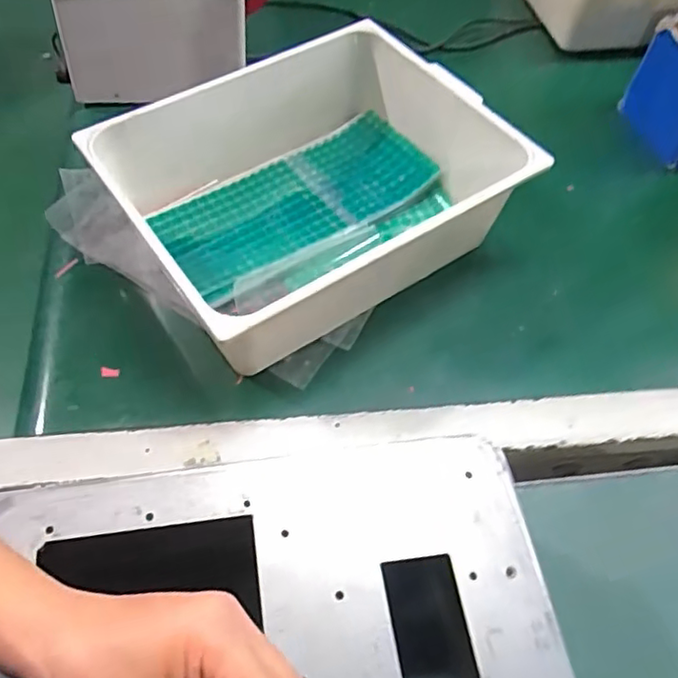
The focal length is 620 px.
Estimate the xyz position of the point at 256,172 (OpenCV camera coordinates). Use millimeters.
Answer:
(-95, -189, 705)

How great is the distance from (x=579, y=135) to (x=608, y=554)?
528 mm

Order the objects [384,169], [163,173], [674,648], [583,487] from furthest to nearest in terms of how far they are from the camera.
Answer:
[384,169], [163,173], [583,487], [674,648]

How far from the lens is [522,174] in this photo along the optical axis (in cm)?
57.9

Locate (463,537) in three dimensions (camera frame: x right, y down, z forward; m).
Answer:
(0.075, 0.121, 0.383)

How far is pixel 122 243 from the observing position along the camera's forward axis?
2.166 ft

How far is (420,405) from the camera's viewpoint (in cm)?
57.6

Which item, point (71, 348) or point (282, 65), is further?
point (282, 65)

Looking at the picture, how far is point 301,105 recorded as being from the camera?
0.71 meters

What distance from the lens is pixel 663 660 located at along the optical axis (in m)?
0.47

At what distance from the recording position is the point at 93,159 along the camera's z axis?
0.57 metres

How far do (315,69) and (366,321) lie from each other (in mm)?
293

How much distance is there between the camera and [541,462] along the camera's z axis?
1.825ft

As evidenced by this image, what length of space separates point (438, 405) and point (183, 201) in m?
0.35

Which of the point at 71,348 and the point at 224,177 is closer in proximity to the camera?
the point at 71,348

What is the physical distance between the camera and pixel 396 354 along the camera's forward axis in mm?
604

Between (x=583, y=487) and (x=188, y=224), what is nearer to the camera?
(x=583, y=487)

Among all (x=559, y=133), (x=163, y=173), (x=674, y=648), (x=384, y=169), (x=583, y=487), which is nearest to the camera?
(x=674, y=648)

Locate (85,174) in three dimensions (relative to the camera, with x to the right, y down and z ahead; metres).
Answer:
(-0.282, -0.182, 0.674)

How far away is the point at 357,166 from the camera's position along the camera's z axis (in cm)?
71.3

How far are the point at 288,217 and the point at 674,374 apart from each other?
0.42m

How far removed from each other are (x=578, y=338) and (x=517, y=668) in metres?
0.35

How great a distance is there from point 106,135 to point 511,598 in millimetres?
509
